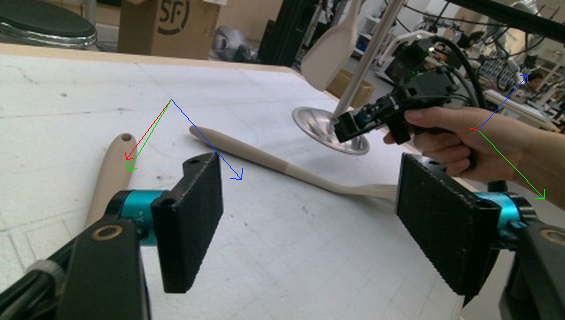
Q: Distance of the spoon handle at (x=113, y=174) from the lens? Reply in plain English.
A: Along the camera's viewing axis, the spoon handle at (x=113, y=174) is 219 mm out.
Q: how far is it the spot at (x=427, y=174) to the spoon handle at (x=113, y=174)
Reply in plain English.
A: Going straight from the spot at (x=427, y=174) to the spoon handle at (x=113, y=174) covers 217 mm.
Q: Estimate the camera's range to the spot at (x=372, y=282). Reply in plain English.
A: From the lens, the spot at (x=372, y=282) is about 250 mm away.
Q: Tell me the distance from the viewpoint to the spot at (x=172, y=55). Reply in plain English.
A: The camera's distance to the spot at (x=172, y=55) comes out to 1759 mm.
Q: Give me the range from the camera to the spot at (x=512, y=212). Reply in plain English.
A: The range from the camera to the spot at (x=512, y=212) is 74 mm.
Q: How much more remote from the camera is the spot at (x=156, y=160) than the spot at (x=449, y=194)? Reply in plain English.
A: The front-to-back separation from the spot at (x=449, y=194) back to the spot at (x=156, y=160) is 199 mm.
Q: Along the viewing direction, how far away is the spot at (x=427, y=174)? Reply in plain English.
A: The range from the camera to the spot at (x=427, y=174) is 85 mm.
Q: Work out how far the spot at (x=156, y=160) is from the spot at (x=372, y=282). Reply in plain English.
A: The 3D distance between the spot at (x=156, y=160) and the spot at (x=372, y=282) comes to 226 mm.
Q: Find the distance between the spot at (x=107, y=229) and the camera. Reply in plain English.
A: The spot at (x=107, y=229) lies at roughly 64 mm from the camera.
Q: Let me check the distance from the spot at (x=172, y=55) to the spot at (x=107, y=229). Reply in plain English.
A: The spot at (x=172, y=55) and the spot at (x=107, y=229) sit about 1920 mm from each other.
